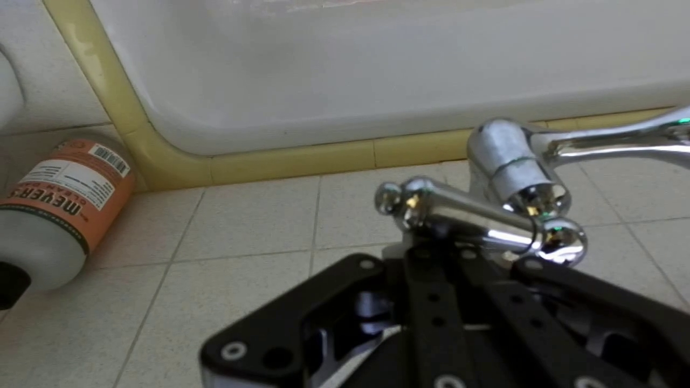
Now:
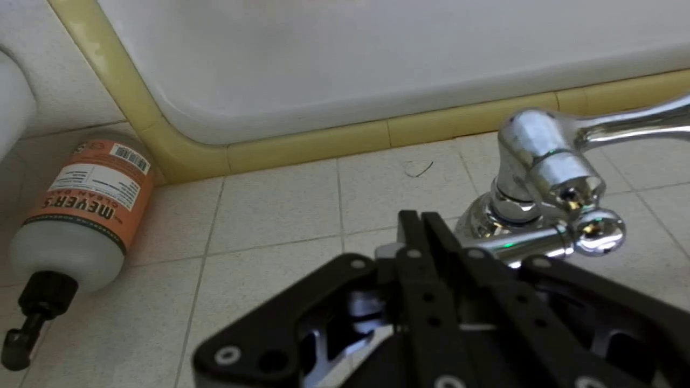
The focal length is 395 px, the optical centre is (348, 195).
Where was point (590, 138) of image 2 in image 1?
[560, 152]
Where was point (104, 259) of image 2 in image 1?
[62, 255]
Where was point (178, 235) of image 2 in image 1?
[148, 240]
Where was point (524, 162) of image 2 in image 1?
[487, 171]
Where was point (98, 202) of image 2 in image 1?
[65, 198]
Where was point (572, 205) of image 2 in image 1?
[530, 210]
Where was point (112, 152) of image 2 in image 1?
[91, 151]
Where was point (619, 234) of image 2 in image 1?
[579, 246]
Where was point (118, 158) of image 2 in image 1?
[96, 157]
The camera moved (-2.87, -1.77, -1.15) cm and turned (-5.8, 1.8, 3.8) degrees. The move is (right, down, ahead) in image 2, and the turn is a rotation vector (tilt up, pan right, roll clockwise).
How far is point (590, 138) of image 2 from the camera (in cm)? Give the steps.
Match in image 1: (560, 152)
Lens distortion: small
Without the rotation = (560, 152) rotated by (5.8, -1.8, -3.8) degrees = (543, 98)
Parallax in x = 543 - 590 = -47 px
Pixels from centre = 543 - 348 = 195 px
Depth = (focal length * move right - pixels from centre * move ahead) / parallax = (395 * (-2.87) - 195 * (-1.15)) / (-47) = (-1133.65 - (-224.25)) / (-47) = -909.4 / (-47) = 19.3 cm
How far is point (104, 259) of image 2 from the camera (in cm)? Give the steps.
Match in image 1: (62, 255)
Lens distortion: small
Without the rotation = (62, 255) rotated by (5.8, -1.8, -3.8) degrees = (50, 235)
Parallax in x = 50 - 104 = -54 px
Pixels from centre = 50 - 348 = -298 px
Depth = (focal length * move right - pixels from centre * move ahead) / parallax = (395 * (-2.87) - (-298) * (-1.15)) / (-54) = (-1133.65 - 342.7) / (-54) = -1476.35 / (-54) = 27.3 cm
